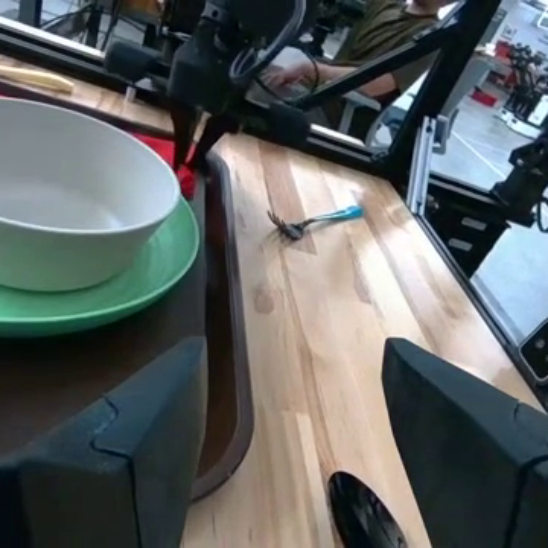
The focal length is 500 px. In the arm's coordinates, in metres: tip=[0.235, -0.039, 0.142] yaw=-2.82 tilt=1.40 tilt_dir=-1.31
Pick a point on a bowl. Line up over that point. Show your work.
Bowl: at (43, 192)
Where the gripper would land: below the picture
Error right in the picture ≈ -0.149 m
Error up in the picture ≈ 0.286 m
Picture right, in the arm's axes = (cos(yaw), sin(yaw)) = (cos(-2.82), sin(-2.82)) = (-0.949, -0.316)
Picture up, in the arm's axes = (-sin(yaw), cos(yaw)) = (0.316, -0.949)
Move = error right × picture right + error up × picture up = -0.149 × (-0.949, -0.316) + 0.286 × (0.316, -0.949) = (0.232, -0.224) m
New position = tip + move = (0.235, -0.039) + (0.232, -0.224) = (0.467, -0.263) m
Distance to move = √(0.232² + (-0.224)²) = 0.322 m
Lined up before moving (within 0.02 m)? 0.322 ≥ 0.02, so no
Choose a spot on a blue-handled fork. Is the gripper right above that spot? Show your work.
Blue-handled fork: at (293, 229)
Where the gripper would land: below the picture
Error right in the picture ≈ 0.076 m
Error up in the picture ≈ 0.404 m
Picture right, in the arm's axes = (cos(yaw), sin(yaw)) = (cos(-2.82), sin(-2.82)) = (-0.949, -0.316)
Picture up, in the arm's axes = (-sin(yaw), cos(yaw)) = (0.316, -0.949)
Move = error right × picture right + error up × picture up = 0.076 × (-0.949, -0.316) + 0.404 × (0.316, -0.949) = (0.056, -0.407) m
New position = tip + move = (0.235, -0.039) + (0.056, -0.407) = (0.291, -0.446) m
Distance to move = √(0.056² + (-0.407)²) = 0.411 m
Lined up (within 0.02 m)? 0.411 ≥ 0.02, so no
